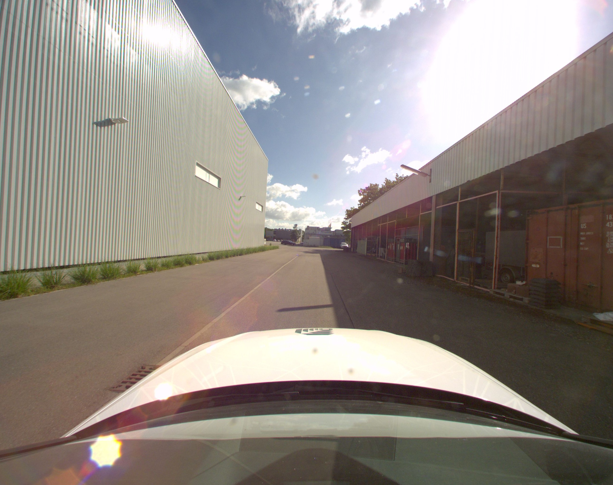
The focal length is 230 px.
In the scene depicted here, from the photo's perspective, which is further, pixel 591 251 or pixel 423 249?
pixel 423 249

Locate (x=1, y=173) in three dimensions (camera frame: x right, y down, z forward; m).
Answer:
(-8.50, -1.83, 6.30)

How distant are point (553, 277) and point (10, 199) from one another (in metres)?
15.2

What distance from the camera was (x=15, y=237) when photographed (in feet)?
21.9

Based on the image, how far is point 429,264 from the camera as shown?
34.9 feet

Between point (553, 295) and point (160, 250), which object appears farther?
point (160, 250)

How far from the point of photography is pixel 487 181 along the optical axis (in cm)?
1329

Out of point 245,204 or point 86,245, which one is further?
point 245,204

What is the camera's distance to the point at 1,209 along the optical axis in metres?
6.35

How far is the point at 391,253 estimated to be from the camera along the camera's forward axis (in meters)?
18.4

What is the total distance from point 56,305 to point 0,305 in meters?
0.83

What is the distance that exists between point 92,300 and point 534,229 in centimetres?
1168

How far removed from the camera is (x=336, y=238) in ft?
217

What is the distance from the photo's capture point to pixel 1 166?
6300 millimetres

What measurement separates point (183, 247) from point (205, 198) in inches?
176

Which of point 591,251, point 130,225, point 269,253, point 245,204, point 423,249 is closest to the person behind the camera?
point 591,251

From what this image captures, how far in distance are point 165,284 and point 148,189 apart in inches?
285

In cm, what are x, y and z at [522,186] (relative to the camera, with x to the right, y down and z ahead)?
(1193, -304, 1296)

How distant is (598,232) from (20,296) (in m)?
12.8

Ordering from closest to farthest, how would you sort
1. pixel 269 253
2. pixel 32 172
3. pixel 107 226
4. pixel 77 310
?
pixel 77 310, pixel 32 172, pixel 107 226, pixel 269 253

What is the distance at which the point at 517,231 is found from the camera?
27.9ft

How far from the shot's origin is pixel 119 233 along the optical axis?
10.2m

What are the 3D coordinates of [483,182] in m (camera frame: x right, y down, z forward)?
(10.12, -3.39, 13.48)
